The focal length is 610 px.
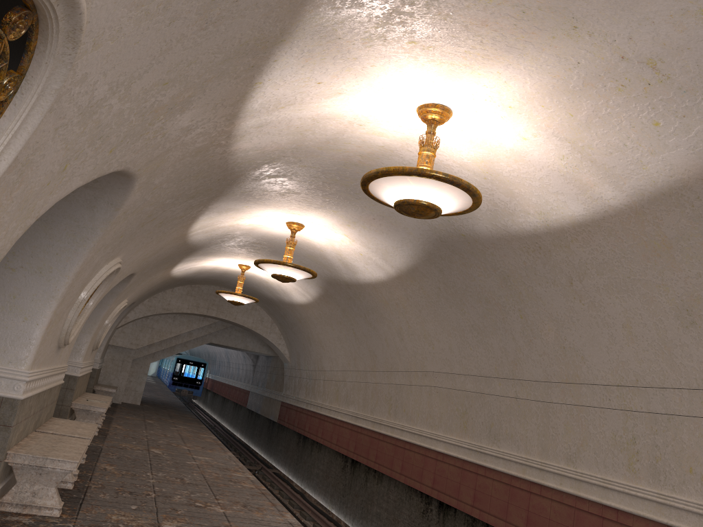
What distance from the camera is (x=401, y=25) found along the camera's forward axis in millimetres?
3862

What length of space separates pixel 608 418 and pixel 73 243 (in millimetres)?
5480

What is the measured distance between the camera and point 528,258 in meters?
6.65

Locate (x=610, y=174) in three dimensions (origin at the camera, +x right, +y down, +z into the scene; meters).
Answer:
(2.12, -0.73, 4.98)

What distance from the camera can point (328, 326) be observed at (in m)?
14.3

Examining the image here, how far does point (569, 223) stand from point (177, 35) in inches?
164

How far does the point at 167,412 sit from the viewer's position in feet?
61.7

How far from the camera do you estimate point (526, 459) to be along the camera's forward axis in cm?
740

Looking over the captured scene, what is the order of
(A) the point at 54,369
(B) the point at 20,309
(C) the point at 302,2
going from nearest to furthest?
(C) the point at 302,2 < (B) the point at 20,309 < (A) the point at 54,369

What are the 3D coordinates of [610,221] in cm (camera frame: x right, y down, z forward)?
(229, -37, 537)

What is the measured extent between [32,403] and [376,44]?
197 inches

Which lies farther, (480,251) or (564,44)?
(480,251)

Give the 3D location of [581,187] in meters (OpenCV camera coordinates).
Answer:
(2.01, -0.66, 5.32)

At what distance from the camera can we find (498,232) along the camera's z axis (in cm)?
676

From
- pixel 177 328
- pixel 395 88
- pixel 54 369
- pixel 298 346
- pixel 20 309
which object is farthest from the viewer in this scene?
pixel 177 328

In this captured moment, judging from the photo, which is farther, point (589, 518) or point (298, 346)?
point (298, 346)

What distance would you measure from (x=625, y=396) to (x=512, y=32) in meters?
3.88

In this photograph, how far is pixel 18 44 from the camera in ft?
6.82

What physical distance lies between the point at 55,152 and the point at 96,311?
896 centimetres

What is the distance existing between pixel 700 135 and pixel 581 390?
3338mm

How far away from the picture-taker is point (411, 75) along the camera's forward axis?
461cm

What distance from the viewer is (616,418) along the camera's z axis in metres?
6.14

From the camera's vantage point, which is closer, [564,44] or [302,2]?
[302,2]
